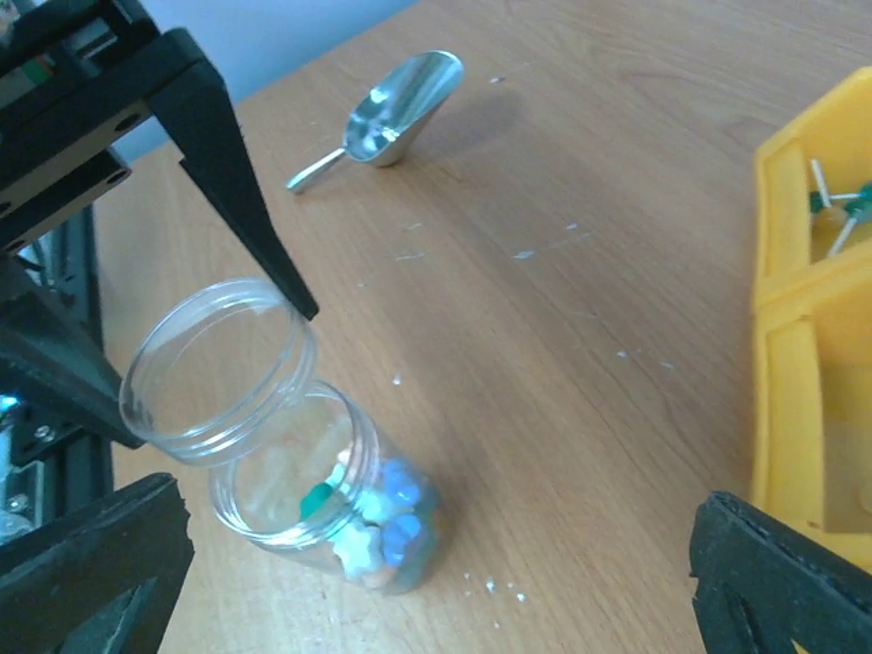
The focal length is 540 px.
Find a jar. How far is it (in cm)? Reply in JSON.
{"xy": [286, 489], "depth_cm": 19.8}
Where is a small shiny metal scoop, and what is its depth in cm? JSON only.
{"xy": [398, 108], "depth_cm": 45.3}
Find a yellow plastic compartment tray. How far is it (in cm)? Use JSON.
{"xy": [812, 296], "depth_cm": 23.5}
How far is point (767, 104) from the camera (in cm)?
37.8
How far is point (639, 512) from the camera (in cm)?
25.8
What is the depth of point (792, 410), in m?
0.225
